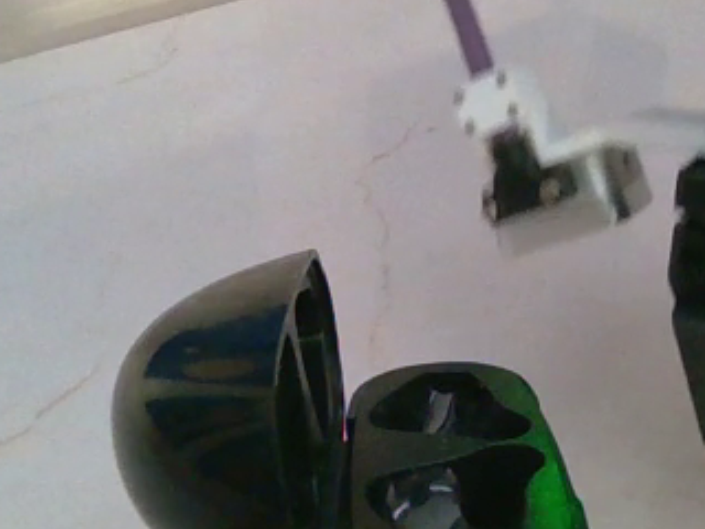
Prompt: Distance from camera to the black charging case located at (457, 503): does it exceed 200 mm?
Options: Yes | No
Response: No

Prompt: So how far away from us is the lid located at (225, 422) in this picture?
Options: 17 mm | 34 mm | 67 mm | 9 mm
Response: 67 mm

Prompt: I want to know how far the spot at (126, 177) is from the camera.
Options: 440 mm | 294 mm
Response: 440 mm

Prompt: How far back from the lens is the spot at (201, 278)?
Options: 375 mm | 643 mm
Response: 375 mm

Prompt: What's the range from the camera to the spot at (69, 217)?
Options: 414 mm | 241 mm | 712 mm
Response: 414 mm

Prompt: please estimate depth for the spot at (454, 56)
Options: 149 mm | 358 mm | 555 mm | 231 mm
Response: 555 mm

Prompt: From the camera's viewpoint, is the spot at (131, 192) closer in than the spot at (595, 457)?
Options: No | Yes
Response: No

